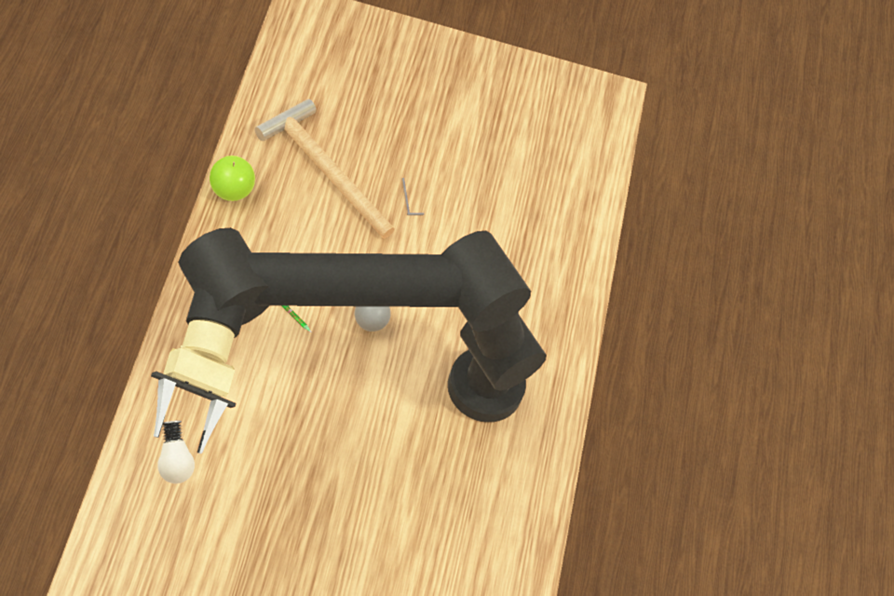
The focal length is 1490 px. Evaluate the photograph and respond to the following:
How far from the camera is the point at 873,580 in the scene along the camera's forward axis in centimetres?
315.1

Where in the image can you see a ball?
[372, 318]

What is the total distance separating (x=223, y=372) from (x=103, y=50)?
1835 millimetres

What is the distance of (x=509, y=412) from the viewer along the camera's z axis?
228.3cm

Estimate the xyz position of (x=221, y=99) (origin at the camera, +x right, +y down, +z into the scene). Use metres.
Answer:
(-0.532, -0.468, 3.505)

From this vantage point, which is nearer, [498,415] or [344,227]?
[498,415]

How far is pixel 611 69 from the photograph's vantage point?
3.773 m

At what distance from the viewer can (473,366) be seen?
7.367 ft

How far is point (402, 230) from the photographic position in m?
2.452

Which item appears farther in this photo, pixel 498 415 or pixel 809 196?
pixel 809 196

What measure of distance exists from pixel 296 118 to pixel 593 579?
45.84 inches

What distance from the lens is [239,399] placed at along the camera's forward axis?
2.239 m

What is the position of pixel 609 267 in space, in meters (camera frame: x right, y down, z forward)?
(0.272, -0.051, 2.487)

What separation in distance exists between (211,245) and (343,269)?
171 mm

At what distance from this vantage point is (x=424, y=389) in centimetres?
230.4

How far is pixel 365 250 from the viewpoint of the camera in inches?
95.21

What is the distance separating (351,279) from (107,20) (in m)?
1.899

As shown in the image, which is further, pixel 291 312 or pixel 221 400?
pixel 291 312
